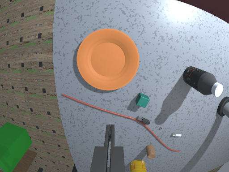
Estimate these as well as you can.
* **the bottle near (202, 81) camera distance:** 21 cm.
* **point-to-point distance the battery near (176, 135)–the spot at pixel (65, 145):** 193 cm.
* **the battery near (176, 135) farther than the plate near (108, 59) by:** 8 cm.
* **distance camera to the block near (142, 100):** 30 cm.
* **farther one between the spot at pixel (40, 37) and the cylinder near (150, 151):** The spot at pixel (40, 37).
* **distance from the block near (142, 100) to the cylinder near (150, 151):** 22 cm.
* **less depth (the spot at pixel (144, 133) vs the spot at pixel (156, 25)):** The spot at pixel (156, 25).
